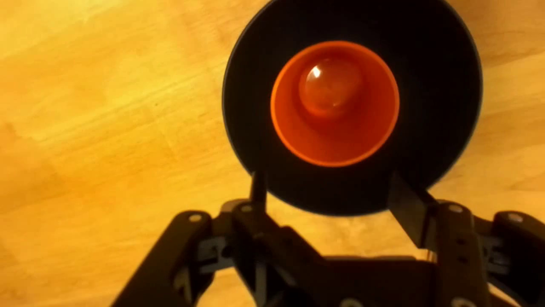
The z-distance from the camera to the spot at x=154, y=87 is 0.307m.
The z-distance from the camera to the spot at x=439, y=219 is 0.113m.
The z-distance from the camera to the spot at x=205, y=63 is 0.289m.
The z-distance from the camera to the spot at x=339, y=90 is 0.249m.
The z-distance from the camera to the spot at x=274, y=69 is 0.254m.
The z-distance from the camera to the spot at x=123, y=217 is 0.380m.
